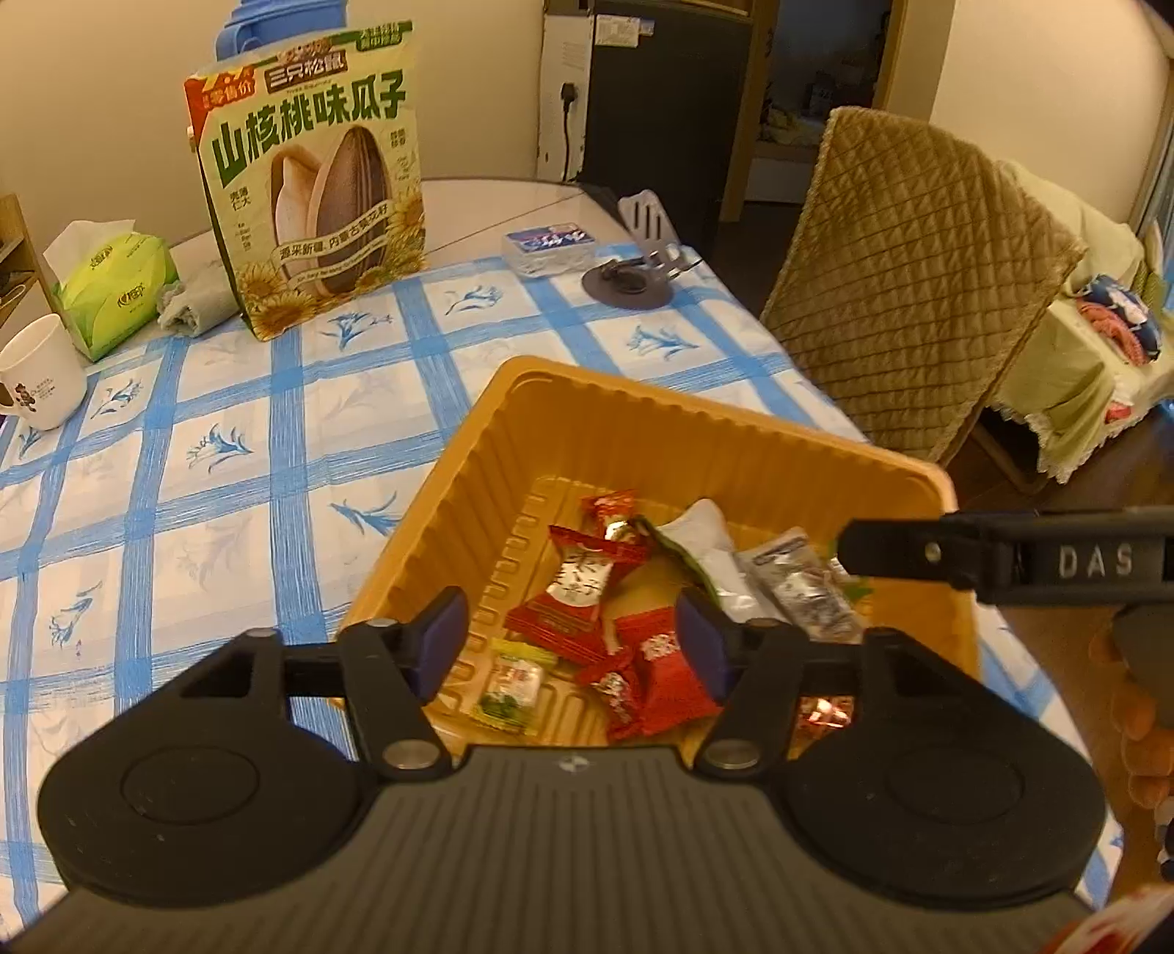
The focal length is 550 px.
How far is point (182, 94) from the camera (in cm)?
66.8
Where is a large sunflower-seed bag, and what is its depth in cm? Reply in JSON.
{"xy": [303, 130], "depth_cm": 32.9}
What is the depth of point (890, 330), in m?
0.69
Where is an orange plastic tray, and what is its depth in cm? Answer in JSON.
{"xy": [552, 435], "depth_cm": 32.0}
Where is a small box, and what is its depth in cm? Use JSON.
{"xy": [548, 249], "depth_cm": 48.7}
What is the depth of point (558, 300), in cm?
47.6
